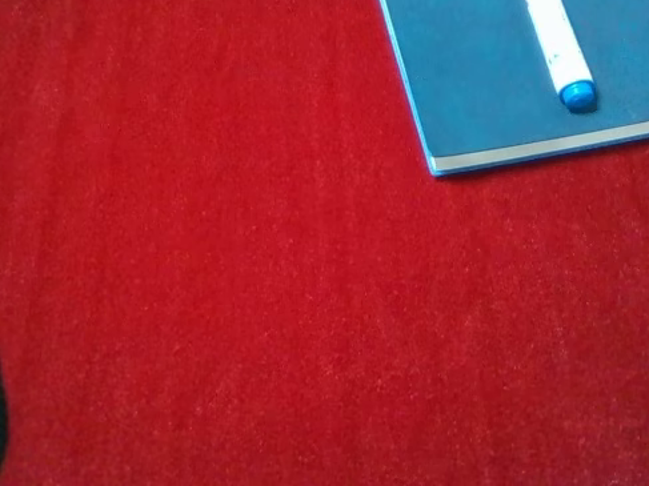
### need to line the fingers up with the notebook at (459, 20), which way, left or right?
right

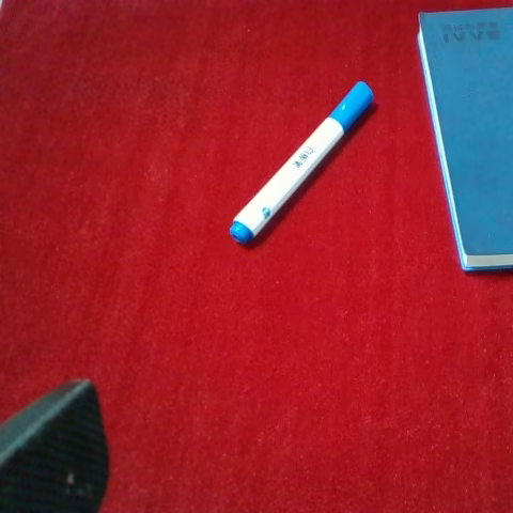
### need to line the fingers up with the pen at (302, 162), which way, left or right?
left

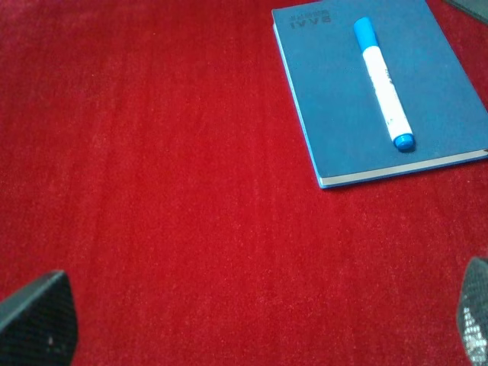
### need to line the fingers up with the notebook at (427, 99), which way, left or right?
right

